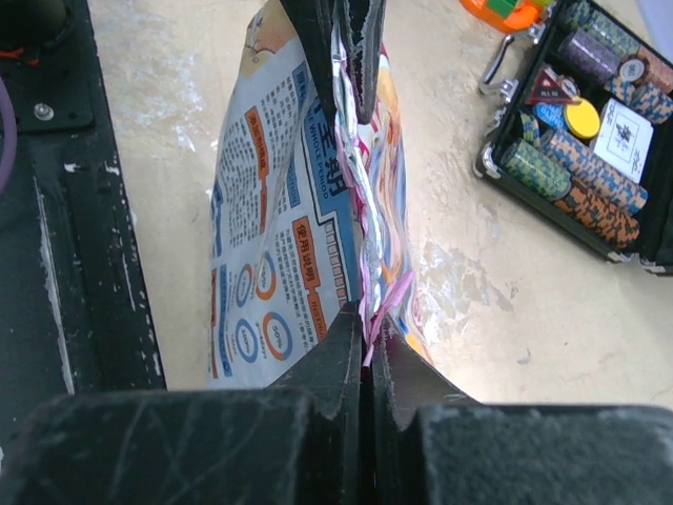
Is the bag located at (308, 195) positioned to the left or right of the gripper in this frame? left
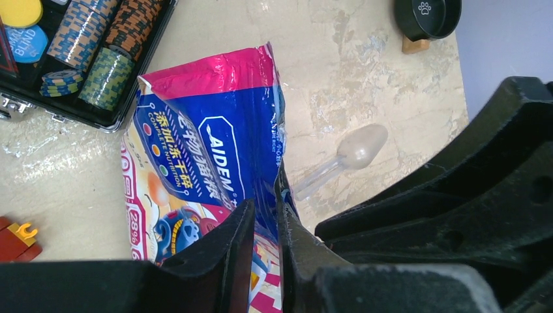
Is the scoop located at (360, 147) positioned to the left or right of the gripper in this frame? right
